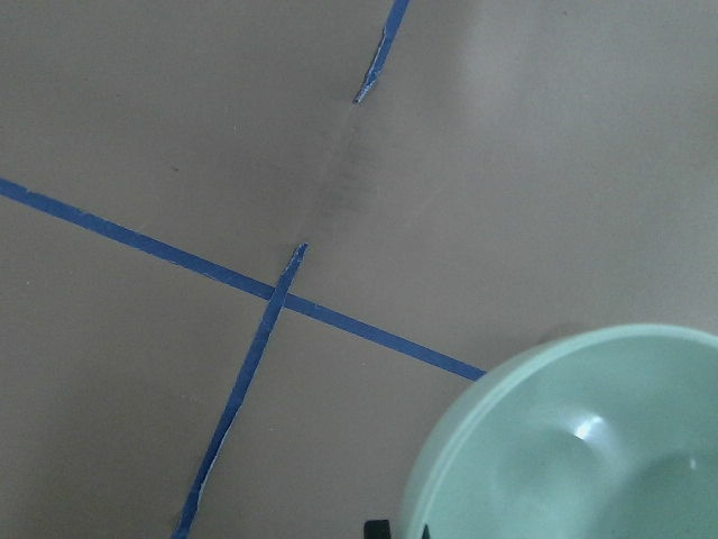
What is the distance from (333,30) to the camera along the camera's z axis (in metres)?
0.364

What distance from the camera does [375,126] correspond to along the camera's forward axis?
370mm

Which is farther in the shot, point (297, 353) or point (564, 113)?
point (564, 113)

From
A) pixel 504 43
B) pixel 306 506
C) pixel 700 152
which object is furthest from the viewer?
pixel 700 152

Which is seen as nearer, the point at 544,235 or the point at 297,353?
the point at 297,353

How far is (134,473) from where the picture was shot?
33.4 centimetres

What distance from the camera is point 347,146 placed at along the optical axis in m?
0.366

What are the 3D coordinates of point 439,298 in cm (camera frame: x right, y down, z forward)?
(5.8, 1.9, 38.0)

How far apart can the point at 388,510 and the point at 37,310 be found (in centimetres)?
26.8

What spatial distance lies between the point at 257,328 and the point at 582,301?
0.249m

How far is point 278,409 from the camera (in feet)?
1.161

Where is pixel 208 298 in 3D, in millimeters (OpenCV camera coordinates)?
(-100, 17, 344)

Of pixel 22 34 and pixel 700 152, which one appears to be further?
pixel 700 152

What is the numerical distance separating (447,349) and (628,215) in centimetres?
18.5

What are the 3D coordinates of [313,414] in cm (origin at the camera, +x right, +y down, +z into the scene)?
(-3.2, 9.8, 35.9)

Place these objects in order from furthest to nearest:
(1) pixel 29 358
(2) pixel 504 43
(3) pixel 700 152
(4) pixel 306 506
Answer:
1. (3) pixel 700 152
2. (2) pixel 504 43
3. (4) pixel 306 506
4. (1) pixel 29 358

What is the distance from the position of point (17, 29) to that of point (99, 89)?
0.059m

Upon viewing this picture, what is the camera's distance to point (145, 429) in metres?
0.335

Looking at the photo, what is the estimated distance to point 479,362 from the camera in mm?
386

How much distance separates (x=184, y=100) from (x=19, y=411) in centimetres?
22.1

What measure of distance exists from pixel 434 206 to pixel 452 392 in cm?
13.7

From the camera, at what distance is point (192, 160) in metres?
0.343

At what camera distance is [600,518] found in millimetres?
192
